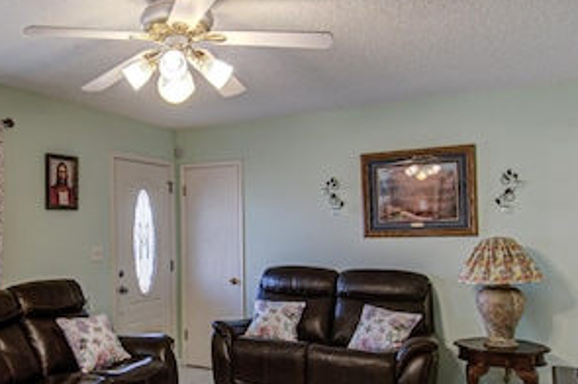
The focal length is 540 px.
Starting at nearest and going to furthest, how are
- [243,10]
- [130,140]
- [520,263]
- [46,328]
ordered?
[243,10] < [46,328] < [520,263] < [130,140]

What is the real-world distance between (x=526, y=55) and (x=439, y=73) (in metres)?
0.51

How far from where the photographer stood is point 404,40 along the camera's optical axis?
3.26 metres

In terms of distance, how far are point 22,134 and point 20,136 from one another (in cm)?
3

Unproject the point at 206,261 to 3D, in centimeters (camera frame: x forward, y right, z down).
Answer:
(556, -89, 72)

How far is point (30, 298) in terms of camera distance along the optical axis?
349 centimetres

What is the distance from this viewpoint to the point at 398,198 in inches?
193

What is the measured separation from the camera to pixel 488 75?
4.20 m

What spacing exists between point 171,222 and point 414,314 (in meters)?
2.53

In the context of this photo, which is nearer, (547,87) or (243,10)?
(243,10)

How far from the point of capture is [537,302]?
178 inches

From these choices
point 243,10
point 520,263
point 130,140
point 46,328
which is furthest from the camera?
point 130,140

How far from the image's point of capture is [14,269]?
12.0 feet

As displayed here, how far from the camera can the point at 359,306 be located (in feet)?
15.3

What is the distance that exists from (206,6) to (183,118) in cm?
311

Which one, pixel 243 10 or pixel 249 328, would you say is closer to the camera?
pixel 243 10

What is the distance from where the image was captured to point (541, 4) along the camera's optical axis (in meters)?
2.89

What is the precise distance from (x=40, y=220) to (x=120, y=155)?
1.13m

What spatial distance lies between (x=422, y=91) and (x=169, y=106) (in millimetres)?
2019

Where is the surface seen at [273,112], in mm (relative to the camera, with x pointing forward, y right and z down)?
(5074, -190, -723)

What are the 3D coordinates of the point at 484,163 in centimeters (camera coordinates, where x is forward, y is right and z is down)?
(470, 146, -22)

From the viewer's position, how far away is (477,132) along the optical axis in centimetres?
472

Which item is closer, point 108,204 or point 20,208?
point 20,208
